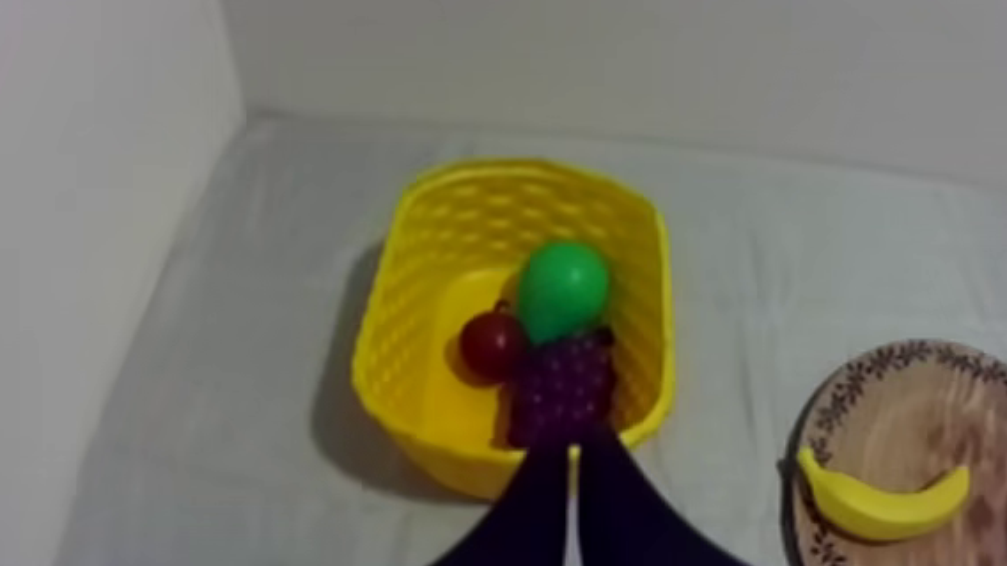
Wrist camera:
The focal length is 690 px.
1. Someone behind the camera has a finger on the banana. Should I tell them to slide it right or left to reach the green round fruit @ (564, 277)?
left
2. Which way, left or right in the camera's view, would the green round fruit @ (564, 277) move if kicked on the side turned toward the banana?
left
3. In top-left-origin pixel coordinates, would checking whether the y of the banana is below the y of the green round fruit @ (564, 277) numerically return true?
no
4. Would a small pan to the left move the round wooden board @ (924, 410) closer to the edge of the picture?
yes
